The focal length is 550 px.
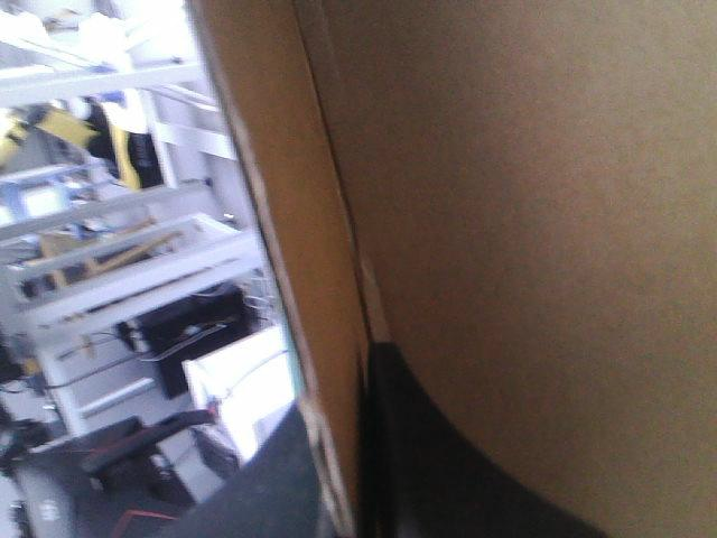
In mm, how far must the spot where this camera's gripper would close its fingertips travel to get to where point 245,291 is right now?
2238

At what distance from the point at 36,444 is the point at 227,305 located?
0.782 metres

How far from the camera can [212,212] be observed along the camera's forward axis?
9.456 feet

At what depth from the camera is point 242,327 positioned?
7.026ft

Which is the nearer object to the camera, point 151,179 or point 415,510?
point 415,510

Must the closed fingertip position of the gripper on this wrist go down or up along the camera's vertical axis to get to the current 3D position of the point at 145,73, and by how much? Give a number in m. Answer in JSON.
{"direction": "up", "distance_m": 0.498}

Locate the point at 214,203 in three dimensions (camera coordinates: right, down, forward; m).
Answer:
(-0.719, -0.195, 2.853)

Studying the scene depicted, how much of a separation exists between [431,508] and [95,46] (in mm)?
2016

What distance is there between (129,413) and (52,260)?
77.8cm

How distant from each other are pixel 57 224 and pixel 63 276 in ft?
0.791

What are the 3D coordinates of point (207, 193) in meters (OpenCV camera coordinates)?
(-0.759, -0.249, 2.876)

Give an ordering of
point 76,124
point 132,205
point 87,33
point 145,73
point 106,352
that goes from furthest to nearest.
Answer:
point 76,124 > point 132,205 > point 106,352 > point 87,33 > point 145,73

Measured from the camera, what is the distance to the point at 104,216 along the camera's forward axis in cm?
284.2

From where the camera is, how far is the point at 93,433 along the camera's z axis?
173.5cm

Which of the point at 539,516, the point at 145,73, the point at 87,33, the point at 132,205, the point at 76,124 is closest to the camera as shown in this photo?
the point at 539,516

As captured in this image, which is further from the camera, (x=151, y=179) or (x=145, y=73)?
(x=151, y=179)

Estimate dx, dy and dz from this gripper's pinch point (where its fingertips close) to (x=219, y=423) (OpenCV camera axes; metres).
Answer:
(-0.410, 0.518, 1.561)

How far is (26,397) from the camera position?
183.2 cm

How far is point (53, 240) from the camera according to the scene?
9.419 ft

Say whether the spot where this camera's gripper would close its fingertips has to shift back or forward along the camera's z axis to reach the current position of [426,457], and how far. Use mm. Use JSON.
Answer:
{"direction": "back", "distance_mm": 45}

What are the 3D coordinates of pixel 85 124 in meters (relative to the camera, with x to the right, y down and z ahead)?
(-1.525, -0.661, 3.176)

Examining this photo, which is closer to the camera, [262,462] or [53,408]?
[262,462]

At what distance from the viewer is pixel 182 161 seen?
112.07 inches

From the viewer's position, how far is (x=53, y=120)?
307.3 cm

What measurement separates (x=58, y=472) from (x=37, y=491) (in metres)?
0.068

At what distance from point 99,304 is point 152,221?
134.8cm

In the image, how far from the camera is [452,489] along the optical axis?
6.7 cm
